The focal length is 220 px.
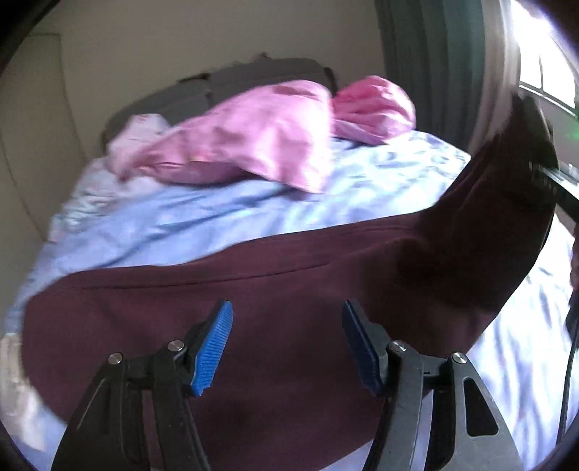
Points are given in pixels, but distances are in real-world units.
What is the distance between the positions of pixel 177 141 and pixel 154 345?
44.8cm

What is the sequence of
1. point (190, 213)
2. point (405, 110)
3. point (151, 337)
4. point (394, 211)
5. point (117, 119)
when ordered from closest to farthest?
point (151, 337) < point (394, 211) < point (190, 213) < point (405, 110) < point (117, 119)

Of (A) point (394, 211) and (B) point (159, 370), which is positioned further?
(A) point (394, 211)

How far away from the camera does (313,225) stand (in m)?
0.319

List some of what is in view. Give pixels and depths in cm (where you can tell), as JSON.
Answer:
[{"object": "wall", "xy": [181, 44]}, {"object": "pants", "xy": [507, 199]}, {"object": "light blue cover", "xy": [217, 210], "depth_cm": 36.0}, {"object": "dark headboard", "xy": [235, 78], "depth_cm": 123.5}]

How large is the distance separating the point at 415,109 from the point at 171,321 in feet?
6.548

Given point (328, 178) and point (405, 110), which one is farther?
point (405, 110)

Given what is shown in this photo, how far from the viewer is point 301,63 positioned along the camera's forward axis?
1274mm

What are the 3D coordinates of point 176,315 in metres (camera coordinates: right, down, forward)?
(-0.116, 0.072, 0.204)

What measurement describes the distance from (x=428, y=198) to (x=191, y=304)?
39.5 centimetres

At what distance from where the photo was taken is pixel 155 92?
47.29 inches

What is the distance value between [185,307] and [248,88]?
157.7 centimetres

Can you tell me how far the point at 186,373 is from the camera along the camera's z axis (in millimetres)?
62

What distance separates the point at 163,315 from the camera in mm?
206

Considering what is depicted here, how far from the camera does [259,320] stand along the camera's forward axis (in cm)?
18.7

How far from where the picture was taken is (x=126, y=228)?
358mm

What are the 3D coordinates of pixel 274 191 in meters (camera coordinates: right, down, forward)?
(-0.022, -0.096, 0.379)

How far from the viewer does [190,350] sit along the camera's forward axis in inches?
2.78
